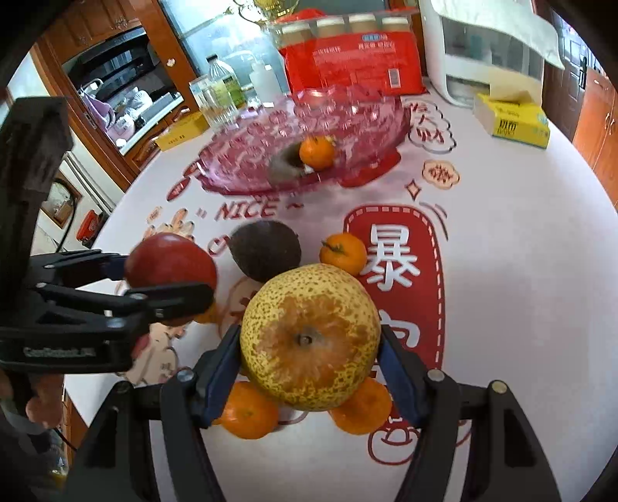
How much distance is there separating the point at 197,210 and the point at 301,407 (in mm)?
323

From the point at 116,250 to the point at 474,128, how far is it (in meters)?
0.70

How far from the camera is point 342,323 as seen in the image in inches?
3.36

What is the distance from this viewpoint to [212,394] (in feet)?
0.22

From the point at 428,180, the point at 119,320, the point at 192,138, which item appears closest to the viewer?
the point at 119,320

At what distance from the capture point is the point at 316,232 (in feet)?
0.79

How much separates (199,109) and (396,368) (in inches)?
31.87

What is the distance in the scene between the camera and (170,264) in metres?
0.12

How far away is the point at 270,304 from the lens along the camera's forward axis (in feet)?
0.30

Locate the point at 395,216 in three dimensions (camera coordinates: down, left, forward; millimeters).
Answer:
(-50, -86, 225)

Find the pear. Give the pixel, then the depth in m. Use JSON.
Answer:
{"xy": [309, 336], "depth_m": 0.084}

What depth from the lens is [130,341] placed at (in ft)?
0.21

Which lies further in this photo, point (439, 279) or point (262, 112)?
point (262, 112)

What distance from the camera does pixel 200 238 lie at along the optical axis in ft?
0.94

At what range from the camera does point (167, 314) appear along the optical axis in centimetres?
9.5

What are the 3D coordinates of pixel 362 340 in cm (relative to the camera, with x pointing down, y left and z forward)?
(2.9, -2.0, 8.6)

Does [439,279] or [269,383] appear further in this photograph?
[439,279]

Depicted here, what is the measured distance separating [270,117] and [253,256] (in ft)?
0.90
